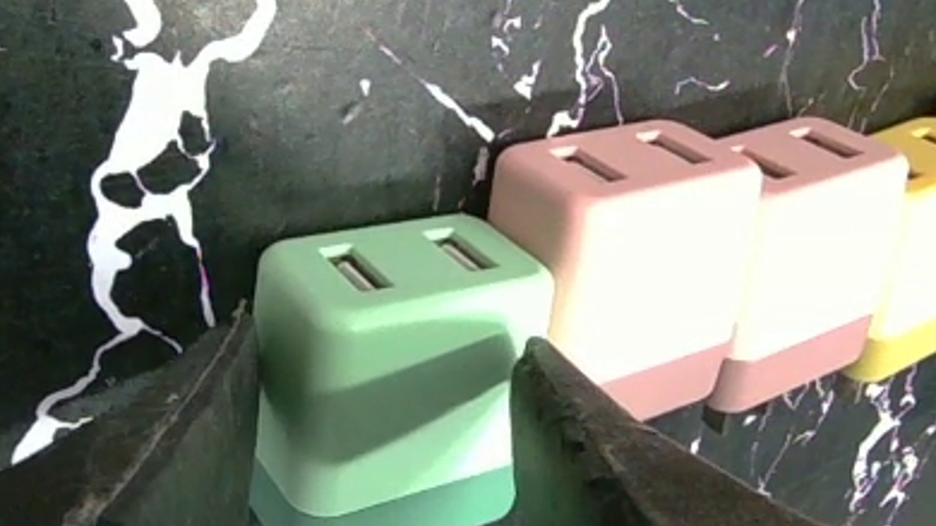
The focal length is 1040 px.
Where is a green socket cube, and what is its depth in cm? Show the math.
Location: (402, 303)
Edge pixels: (402, 222), (406, 496)
Size in pixels = √((406 - 402)² + (496 - 222)²) = 274 px
Physical size ≈ 4.0 cm
Depth = focal length × physical size / size in pixels = 1040 × 4.0 / 274 = 15.2 cm
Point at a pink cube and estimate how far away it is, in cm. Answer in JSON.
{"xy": [620, 200], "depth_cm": 15.3}
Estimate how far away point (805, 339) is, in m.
0.19
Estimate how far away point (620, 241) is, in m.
0.16
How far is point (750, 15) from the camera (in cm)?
18.5
